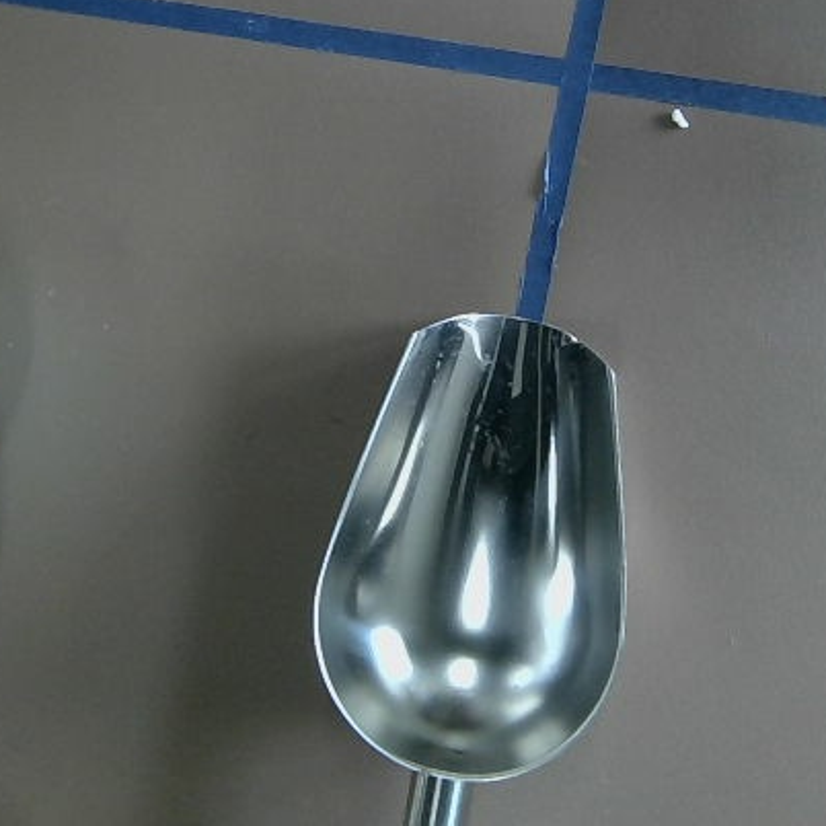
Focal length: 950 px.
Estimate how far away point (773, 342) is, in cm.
32.9
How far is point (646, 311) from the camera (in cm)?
33.5
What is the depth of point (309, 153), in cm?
35.1
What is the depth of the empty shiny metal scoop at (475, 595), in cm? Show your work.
Physical span ≈ 14.7 cm
Endpoints: (417, 771), (563, 333)
Span in pixels = √((563 - 417)² + (771 - 333)²) = 462 px
Distance from the camera = focal length × physical span / span in pixels = 950 × 14.7 / 462 = 30.2 cm
